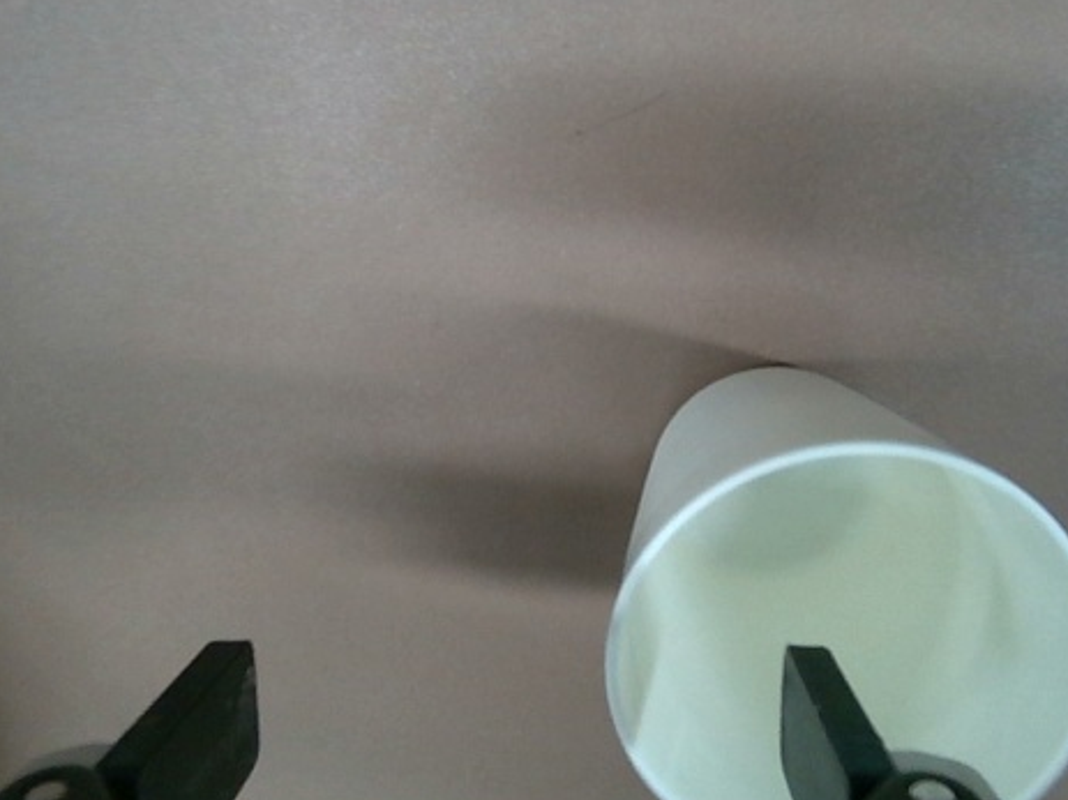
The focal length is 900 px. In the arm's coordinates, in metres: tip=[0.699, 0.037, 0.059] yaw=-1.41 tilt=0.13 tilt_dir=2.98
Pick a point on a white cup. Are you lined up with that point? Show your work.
White cup: pixel (856, 646)
Going straight down, the gripper lands at: (544, 545)
Error right in the picture ≈ 0.070 m
Error up in the picture ≈ -0.009 m
Picture right, in the arm's axes = (cos(yaw), sin(yaw)) = (cos(-1.41), sin(-1.41)) = (0.160, -0.987)
Picture up, in the arm's axes = (-sin(yaw), cos(yaw)) = (0.987, 0.160)
Move = error right × picture right + error up × picture up = 0.070 × (0.160, -0.987) + (-0.009) × (0.987, 0.160) = (0.002, -0.071) m
Target = tip + move = (0.699, 0.037) + (0.002, -0.071) = (0.701, -0.034) m
Length of the move = √(0.002² + (-0.071)²) = 0.071 m
Lined up (within 0.02 m)? 0.071 ≥ 0.02, so no
